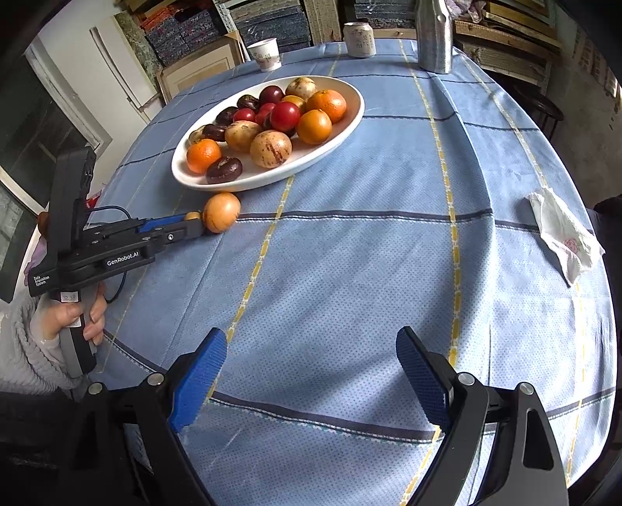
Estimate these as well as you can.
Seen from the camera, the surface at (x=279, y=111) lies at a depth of 20 cm.
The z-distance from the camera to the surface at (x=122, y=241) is 14 cm.
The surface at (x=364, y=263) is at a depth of 18 cm.
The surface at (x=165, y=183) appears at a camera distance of 31 cm.
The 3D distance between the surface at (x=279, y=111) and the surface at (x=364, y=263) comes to 17 cm.
